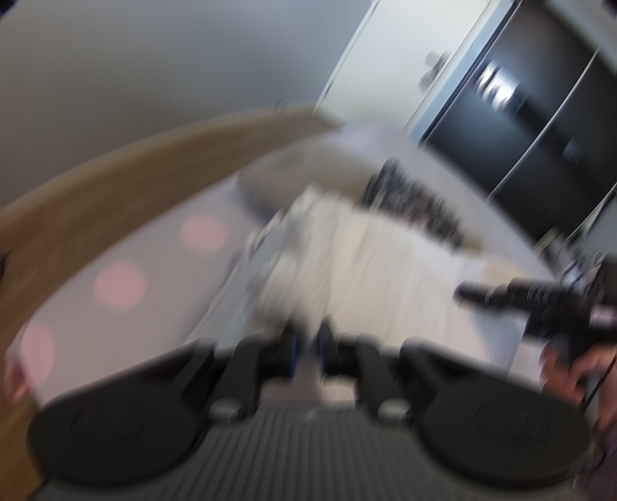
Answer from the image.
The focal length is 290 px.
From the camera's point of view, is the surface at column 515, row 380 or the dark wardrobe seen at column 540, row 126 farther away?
dark wardrobe seen at column 540, row 126

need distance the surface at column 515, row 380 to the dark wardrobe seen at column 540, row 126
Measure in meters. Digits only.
2.7

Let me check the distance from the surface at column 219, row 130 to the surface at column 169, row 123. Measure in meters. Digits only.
0.4

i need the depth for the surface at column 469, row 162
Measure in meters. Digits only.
2.1

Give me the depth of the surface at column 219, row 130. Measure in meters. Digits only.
1.6

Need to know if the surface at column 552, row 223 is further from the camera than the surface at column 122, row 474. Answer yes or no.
Yes

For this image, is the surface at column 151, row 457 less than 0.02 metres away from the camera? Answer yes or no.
No

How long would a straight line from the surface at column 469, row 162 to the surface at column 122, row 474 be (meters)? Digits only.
2.7

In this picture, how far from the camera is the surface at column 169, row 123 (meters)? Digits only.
1.2

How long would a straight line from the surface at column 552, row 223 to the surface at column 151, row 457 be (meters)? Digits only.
3.0

